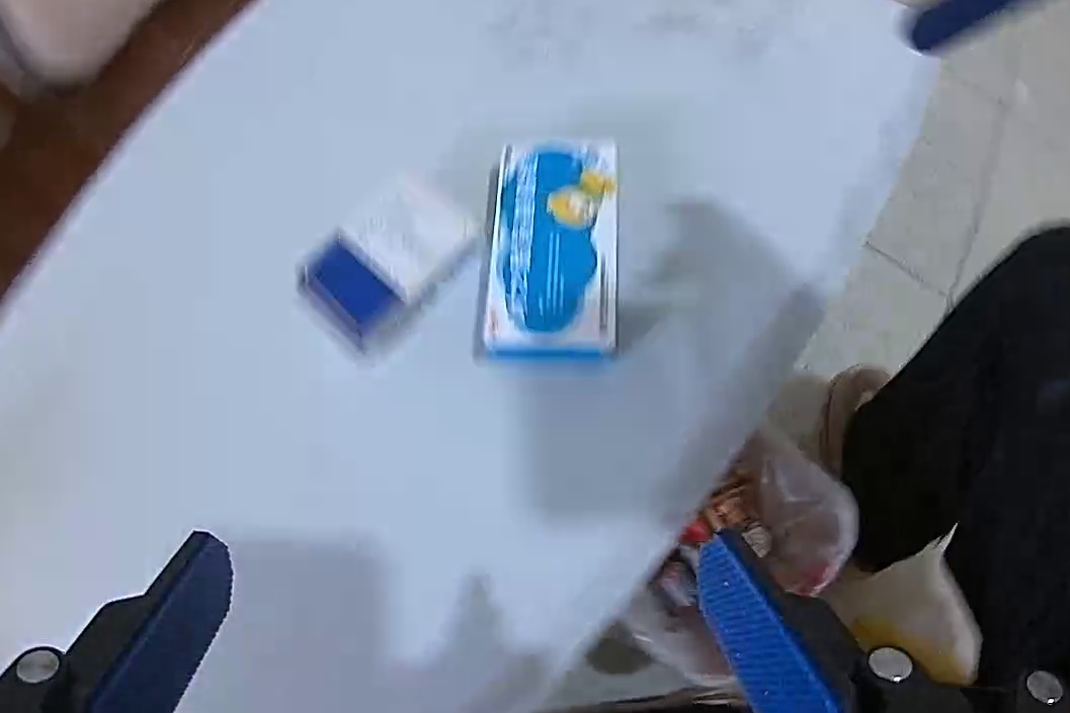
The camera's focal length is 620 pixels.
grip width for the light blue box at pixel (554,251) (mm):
59
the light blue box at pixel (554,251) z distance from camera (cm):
27.5
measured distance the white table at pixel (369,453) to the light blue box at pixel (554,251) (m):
0.127
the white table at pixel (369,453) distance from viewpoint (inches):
11.4
